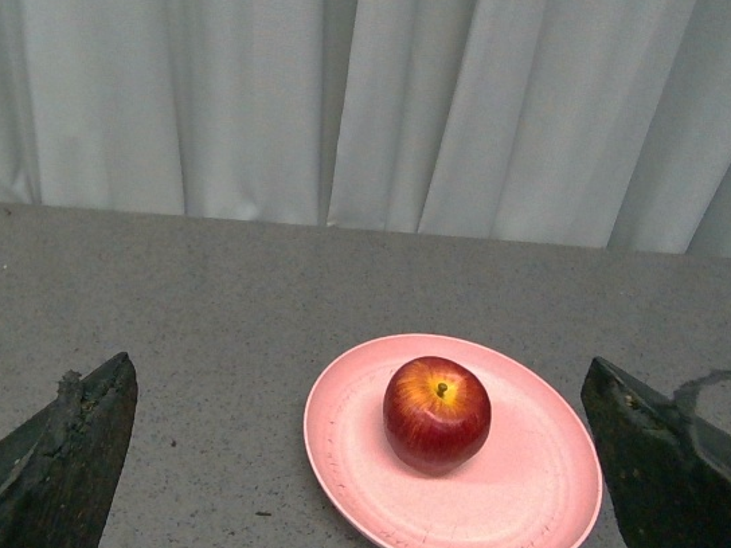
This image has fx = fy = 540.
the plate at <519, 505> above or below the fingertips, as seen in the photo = below
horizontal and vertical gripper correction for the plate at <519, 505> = right: 14.7 cm / down: 27.5 cm
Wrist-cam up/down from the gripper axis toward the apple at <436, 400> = down
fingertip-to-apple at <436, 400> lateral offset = right: 8.4 cm
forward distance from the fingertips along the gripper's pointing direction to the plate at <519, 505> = 17.5 cm
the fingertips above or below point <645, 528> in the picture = above
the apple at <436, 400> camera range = 38.5 cm
